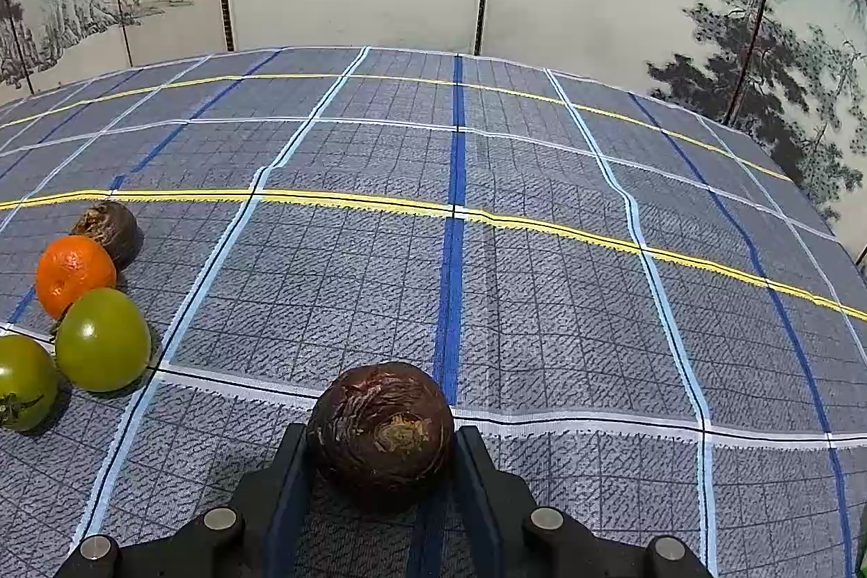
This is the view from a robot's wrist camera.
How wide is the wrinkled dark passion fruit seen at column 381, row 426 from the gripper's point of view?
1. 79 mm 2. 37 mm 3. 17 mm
2. 37 mm

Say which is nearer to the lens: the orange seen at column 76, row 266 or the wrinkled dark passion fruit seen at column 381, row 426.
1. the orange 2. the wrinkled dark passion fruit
2. the wrinkled dark passion fruit

